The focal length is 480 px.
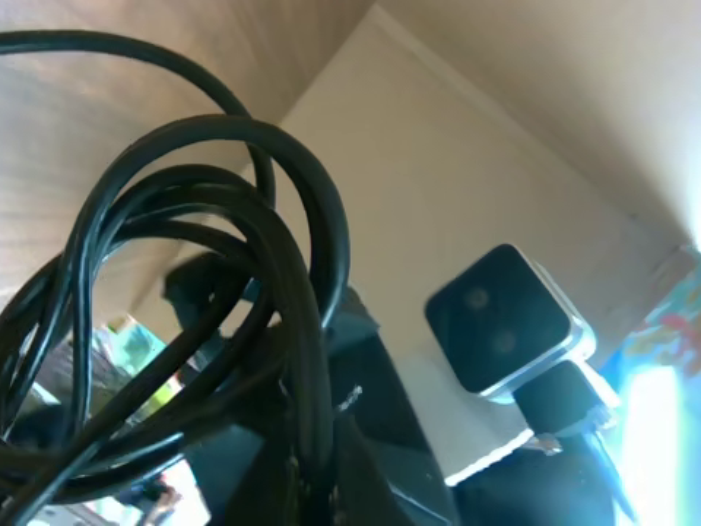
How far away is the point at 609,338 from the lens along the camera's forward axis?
94.5 cm

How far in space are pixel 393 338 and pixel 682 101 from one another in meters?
0.587

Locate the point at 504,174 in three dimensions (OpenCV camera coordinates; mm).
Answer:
(289, -167, 912)

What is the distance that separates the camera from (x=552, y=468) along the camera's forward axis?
20.2 cm

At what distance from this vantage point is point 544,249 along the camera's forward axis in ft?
3.043

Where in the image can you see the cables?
(202, 292)

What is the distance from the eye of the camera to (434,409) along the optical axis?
0.175m

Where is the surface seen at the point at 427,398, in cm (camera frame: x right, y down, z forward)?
(2.8, 5.0, 17.7)

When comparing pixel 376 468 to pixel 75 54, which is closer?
pixel 376 468

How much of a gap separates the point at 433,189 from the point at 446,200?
34mm

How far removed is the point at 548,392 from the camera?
0.508 ft

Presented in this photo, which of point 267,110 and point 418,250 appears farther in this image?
point 418,250

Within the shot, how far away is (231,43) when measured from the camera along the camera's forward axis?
0.514 meters

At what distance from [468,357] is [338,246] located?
7.2 cm

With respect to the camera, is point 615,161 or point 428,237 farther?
point 428,237

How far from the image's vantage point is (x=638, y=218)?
0.920m

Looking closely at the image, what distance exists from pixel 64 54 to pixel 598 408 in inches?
14.88

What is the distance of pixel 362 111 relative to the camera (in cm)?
90.2
